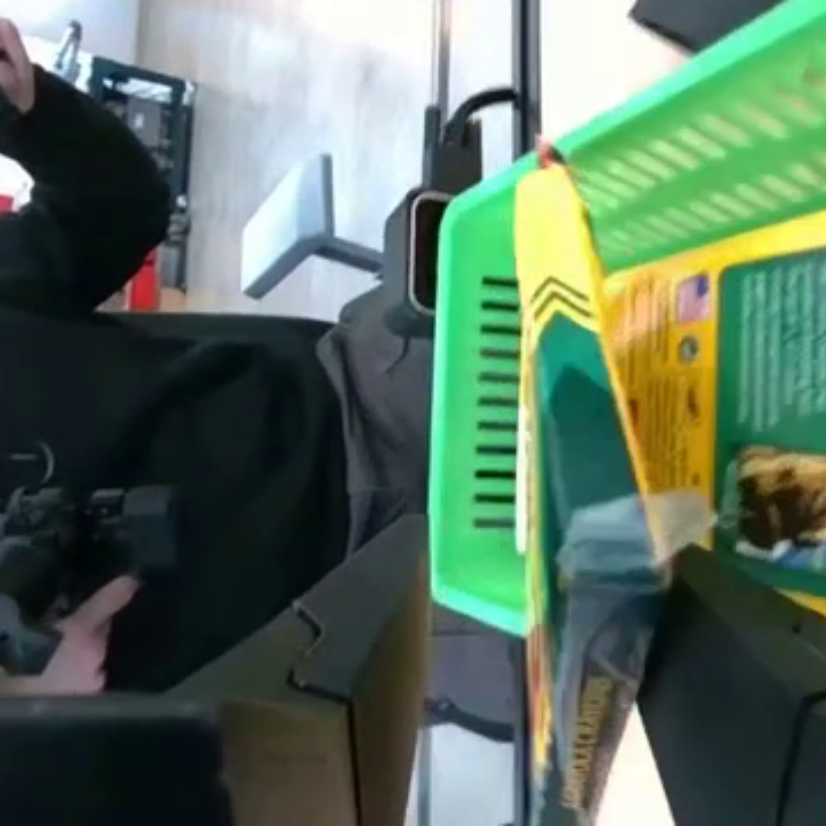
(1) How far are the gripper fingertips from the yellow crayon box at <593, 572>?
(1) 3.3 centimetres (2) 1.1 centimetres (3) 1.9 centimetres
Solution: (1) 3.3 centimetres
